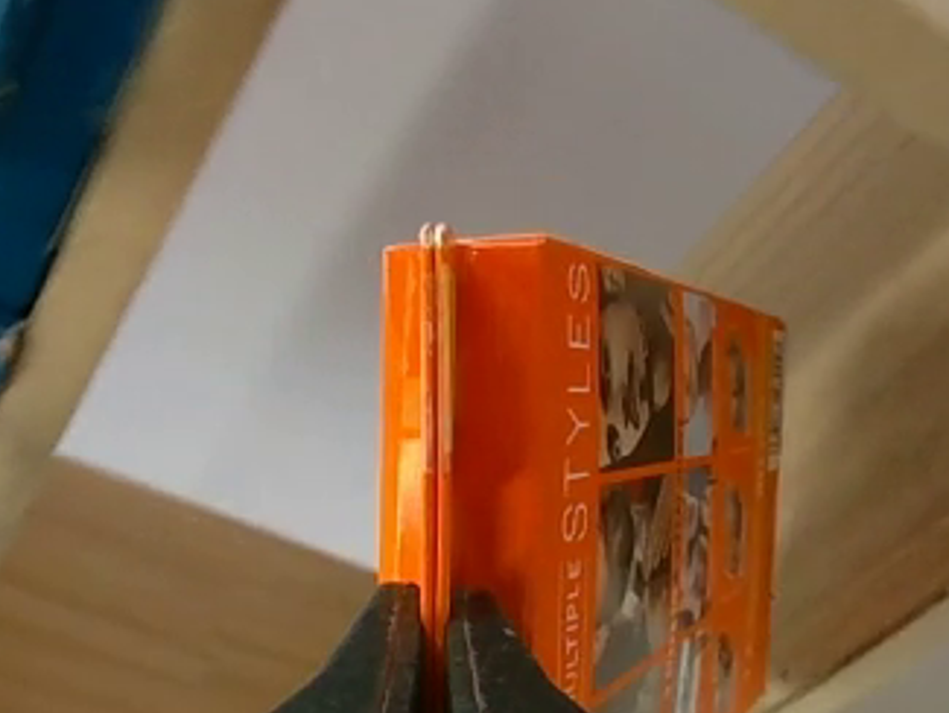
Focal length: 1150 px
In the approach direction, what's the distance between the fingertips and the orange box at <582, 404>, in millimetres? ~24 millimetres
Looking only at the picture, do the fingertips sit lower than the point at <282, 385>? yes
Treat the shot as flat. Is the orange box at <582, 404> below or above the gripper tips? above
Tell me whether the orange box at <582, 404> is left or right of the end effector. right
